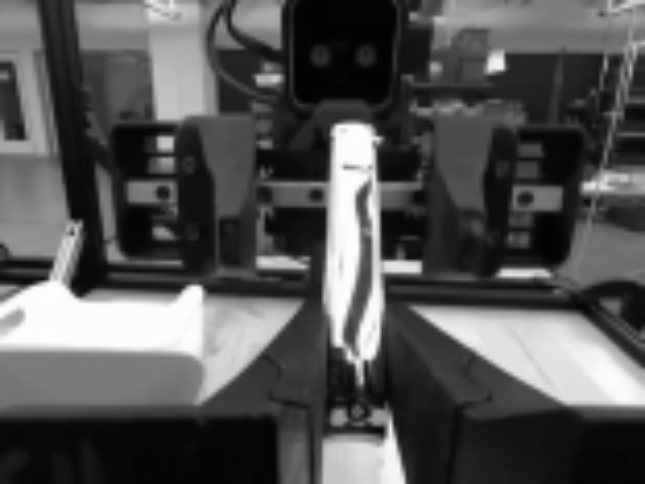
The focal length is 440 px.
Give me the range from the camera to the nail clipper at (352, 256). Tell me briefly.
Maybe 10.7 centimeters.

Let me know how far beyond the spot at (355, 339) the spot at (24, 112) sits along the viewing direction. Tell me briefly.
437.9 centimeters.

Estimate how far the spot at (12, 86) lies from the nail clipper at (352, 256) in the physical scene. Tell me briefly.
Somewhere around 564.2 centimeters.

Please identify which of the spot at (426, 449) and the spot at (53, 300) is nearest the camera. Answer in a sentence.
The spot at (426, 449) is closer to the camera.

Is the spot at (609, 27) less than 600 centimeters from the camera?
yes

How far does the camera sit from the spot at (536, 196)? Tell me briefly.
About 17.5 centimeters from the camera.

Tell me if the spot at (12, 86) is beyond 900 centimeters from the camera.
no

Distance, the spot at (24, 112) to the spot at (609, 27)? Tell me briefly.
Roughly 602.4 centimeters.

